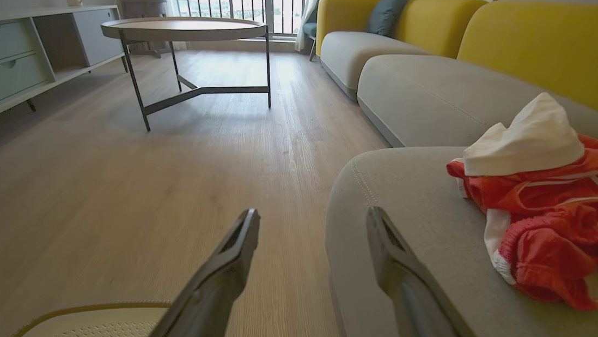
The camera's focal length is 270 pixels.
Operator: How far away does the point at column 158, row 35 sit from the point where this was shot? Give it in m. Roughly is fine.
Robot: Somewhere near 1.12 metres.
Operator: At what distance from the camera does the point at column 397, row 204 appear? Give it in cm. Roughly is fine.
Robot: Looks like 36 centimetres.
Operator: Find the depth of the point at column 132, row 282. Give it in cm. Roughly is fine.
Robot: 66 centimetres or so.
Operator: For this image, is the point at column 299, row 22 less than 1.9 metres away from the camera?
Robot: no
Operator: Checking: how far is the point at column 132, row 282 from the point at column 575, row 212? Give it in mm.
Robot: My estimate is 818 millimetres.
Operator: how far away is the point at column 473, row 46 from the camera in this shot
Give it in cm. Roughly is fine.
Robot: About 142 centimetres from the camera.
